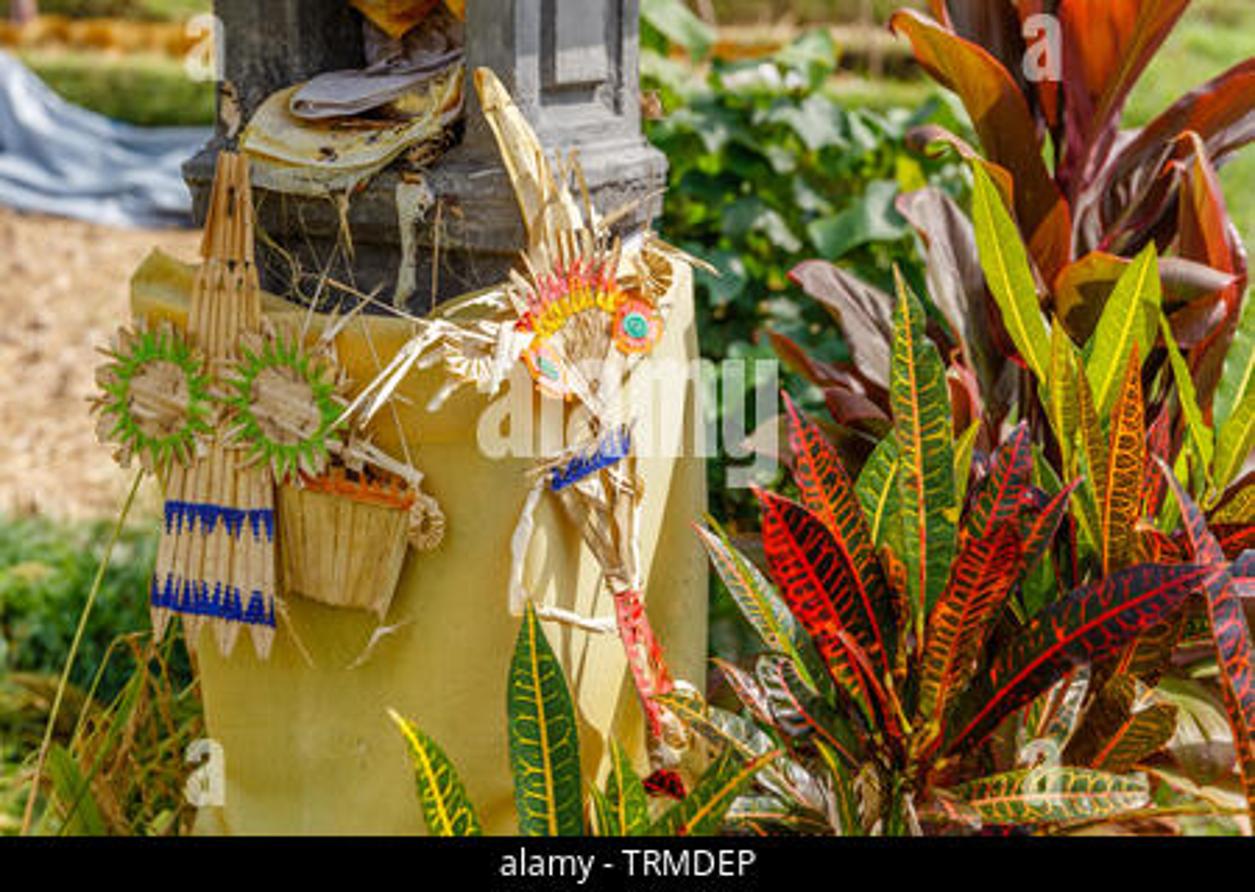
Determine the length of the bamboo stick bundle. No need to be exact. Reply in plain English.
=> The length of the bamboo stick bundle is about 1 foot.
